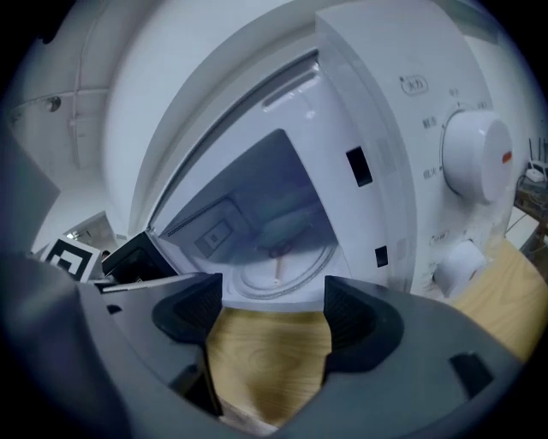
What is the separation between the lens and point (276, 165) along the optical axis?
1.129 feet

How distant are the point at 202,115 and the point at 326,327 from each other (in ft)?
2.87

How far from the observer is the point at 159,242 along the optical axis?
7.84 inches

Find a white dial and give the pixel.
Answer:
(474, 158)

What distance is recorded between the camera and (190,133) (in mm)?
569

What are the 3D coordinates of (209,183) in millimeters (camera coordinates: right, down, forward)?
(-59, -30, 107)

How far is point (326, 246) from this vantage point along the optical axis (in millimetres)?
215

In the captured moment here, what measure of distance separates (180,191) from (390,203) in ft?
0.59

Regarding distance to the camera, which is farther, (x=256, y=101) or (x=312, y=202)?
(x=312, y=202)

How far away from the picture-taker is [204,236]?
318 millimetres

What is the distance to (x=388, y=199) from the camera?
0.06 meters

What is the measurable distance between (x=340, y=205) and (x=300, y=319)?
18.3 cm

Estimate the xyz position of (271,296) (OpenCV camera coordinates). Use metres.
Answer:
(-0.006, 0.123, 0.181)

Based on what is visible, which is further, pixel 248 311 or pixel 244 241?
pixel 244 241

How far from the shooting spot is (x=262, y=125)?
0.238 ft

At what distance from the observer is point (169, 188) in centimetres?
12.2

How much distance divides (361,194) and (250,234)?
15.89 inches
